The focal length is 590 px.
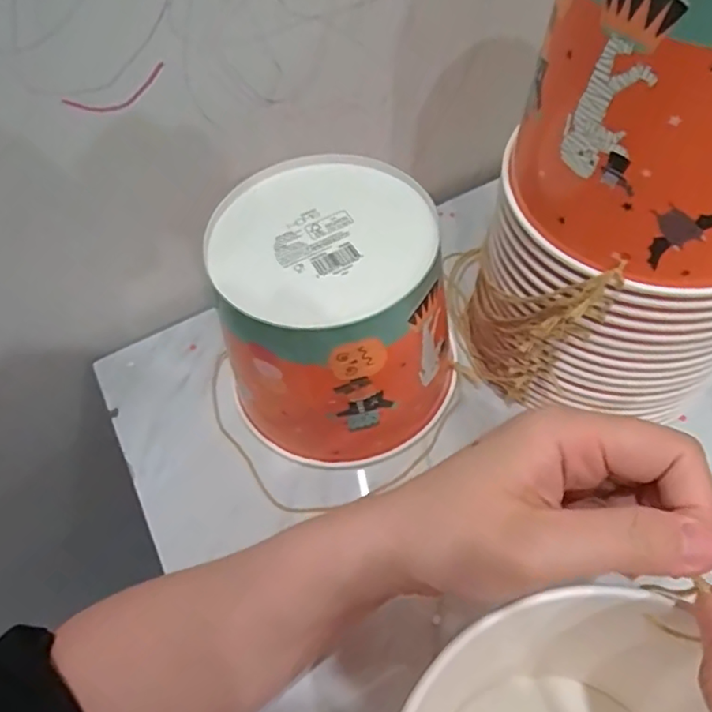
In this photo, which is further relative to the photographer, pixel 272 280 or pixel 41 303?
pixel 41 303

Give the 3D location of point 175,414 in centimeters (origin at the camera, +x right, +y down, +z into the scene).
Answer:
(-13.1, 4.2, 42.6)

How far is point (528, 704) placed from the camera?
0.302 metres

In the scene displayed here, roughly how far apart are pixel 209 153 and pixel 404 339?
0.193 m

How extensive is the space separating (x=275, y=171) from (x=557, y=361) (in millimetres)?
203

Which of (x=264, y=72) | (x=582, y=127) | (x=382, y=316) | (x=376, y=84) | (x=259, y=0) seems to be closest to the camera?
(x=582, y=127)

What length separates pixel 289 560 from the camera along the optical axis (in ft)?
0.835

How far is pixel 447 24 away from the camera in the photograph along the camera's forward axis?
40.4cm

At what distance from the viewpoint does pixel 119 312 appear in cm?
46.6

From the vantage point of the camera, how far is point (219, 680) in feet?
0.875

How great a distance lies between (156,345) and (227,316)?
0.545 ft

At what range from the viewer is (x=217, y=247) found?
0.328 m

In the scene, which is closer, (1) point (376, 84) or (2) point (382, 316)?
(2) point (382, 316)

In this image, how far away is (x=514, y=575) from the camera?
19.1 centimetres

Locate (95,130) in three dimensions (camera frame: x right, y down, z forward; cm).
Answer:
(-15.4, -13.4, 34.9)

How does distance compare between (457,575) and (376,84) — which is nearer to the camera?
(457,575)

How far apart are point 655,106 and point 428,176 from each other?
0.294 m

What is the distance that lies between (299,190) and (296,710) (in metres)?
0.293

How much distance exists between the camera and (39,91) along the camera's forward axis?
316mm

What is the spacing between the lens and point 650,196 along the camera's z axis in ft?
0.796

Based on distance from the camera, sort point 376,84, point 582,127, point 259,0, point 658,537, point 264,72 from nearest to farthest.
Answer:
point 658,537 → point 582,127 → point 259,0 → point 264,72 → point 376,84

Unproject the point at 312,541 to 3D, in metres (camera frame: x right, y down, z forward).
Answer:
(-0.019, 0.079, 0.250)

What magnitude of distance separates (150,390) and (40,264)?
0.373 feet
